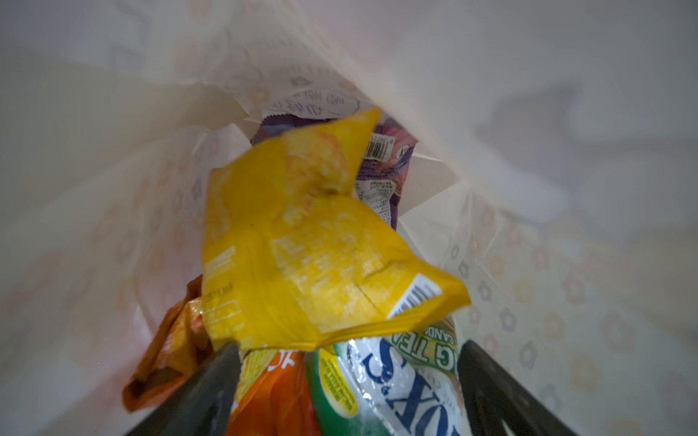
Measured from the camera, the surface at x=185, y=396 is 3 inches away.
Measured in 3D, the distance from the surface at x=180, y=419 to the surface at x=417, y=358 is 3 inches.
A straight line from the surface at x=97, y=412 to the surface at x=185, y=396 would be 5 inches long.
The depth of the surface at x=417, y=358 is 4 inches.
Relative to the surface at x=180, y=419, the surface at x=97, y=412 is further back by 3 inches.
